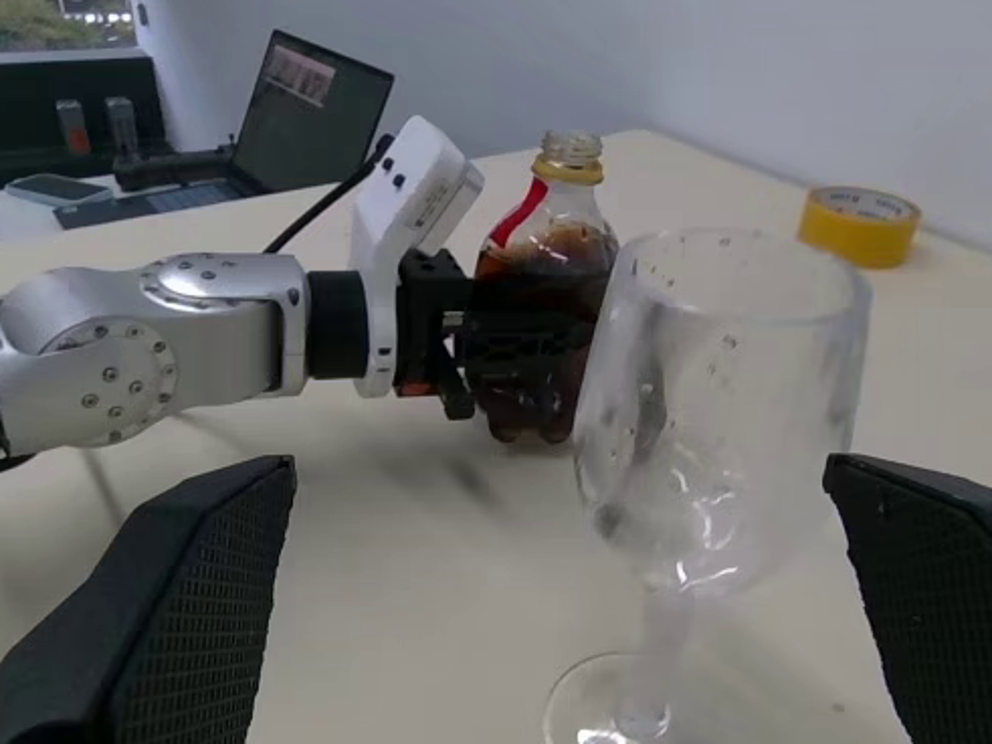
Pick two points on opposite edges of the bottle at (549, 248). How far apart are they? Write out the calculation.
Real span ≈ 15.2 cm
Opposite edges: (500, 439), (579, 132)
Span in pixels = √((579 - 500)² + (439 - 132)²) = 317 px
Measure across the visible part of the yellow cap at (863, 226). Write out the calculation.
Real span ≈ 8.5 cm
Opposite edges: (804, 210), (911, 240)
Span in pixels = √((911 - 804)² + (240 - 210)²) = 111 px
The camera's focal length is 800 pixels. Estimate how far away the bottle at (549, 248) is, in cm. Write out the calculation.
Distance = focal length × real span / span in pixels = 800 × 15.2 / 317 = 38.4 cm
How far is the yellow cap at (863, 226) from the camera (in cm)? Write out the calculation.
Distance = focal length × real span / span in pixels = 800 × 8.5 / 111 = 61.3 cm
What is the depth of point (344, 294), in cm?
34.1
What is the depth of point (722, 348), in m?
0.174
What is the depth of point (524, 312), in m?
0.368
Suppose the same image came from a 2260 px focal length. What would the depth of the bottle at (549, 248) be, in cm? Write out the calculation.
Distance = focal length × real span / span in pixels = 2260 × 15.2 / 317 = 108.4 cm
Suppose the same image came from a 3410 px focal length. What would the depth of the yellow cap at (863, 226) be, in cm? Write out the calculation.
Distance = focal length × real span / span in pixels = 3410 × 8.5 / 111 = 261.1 cm
